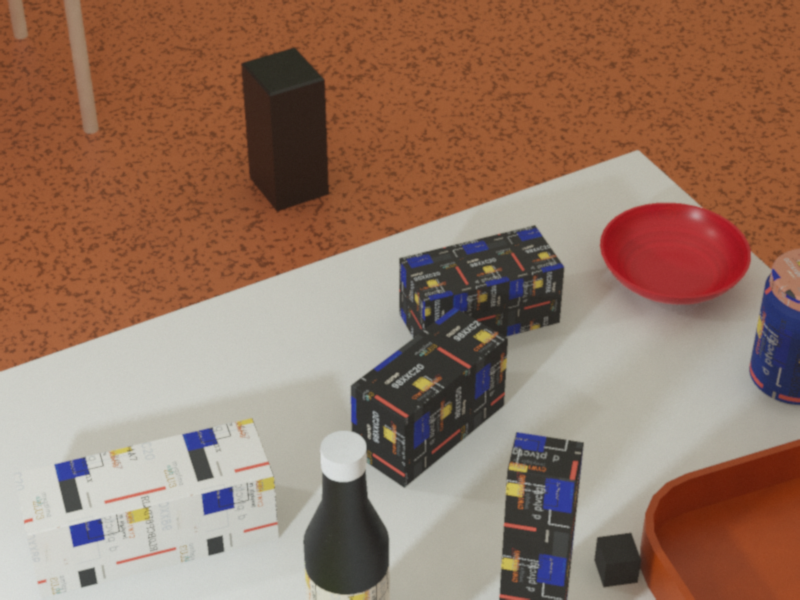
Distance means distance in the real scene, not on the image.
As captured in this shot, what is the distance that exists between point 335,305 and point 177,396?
18.1 cm

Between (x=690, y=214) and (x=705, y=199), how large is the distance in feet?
4.646

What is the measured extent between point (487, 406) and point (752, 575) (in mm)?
266

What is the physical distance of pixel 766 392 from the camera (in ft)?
4.755

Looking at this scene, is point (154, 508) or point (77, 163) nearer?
point (154, 508)

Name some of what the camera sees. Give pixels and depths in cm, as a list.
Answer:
- box [147,506]: 126.3 cm
- block [617,559]: 128.4 cm

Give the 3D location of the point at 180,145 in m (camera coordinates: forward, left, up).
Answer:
(3.117, 0.412, 0.290)

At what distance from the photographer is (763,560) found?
1315 mm

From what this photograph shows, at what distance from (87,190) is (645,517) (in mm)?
1913

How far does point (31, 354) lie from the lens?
8.817 ft

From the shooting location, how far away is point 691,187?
118.92 inches

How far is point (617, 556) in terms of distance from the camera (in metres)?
1.286

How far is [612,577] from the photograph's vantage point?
1.292 meters

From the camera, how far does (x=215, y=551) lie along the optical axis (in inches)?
51.99

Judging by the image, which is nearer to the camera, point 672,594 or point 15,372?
point 672,594

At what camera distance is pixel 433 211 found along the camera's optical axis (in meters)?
2.967

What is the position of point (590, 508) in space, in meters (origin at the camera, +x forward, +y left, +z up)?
(1.360, -0.156, -0.171)

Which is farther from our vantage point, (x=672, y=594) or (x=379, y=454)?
(x=379, y=454)
